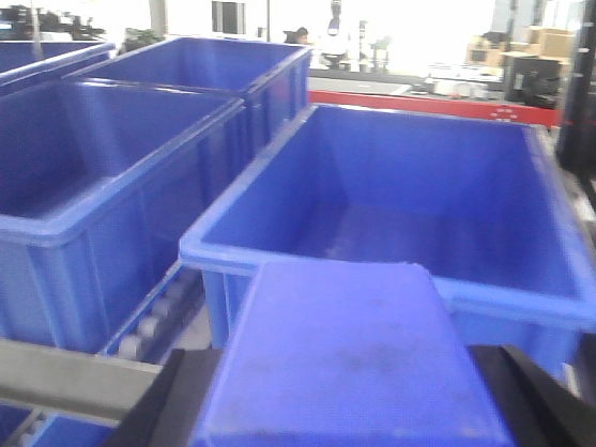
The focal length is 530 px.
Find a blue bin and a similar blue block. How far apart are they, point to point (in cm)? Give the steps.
Blue bin: pixel (451, 195), depth ≈ 88.0 cm
Similar blue block: pixel (348, 403), depth ≈ 7.2 cm
Gap in the image plane ≈ 20.4 cm
Depth gap = 88.0 − 7.2 = 80.8 cm
Straight-line distance = √(gap in the image plane² + depth gap²) = √(20.4² + 80.8²) = 83.3 cm
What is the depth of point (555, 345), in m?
0.432
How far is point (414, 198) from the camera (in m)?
0.894
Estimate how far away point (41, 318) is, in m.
0.539
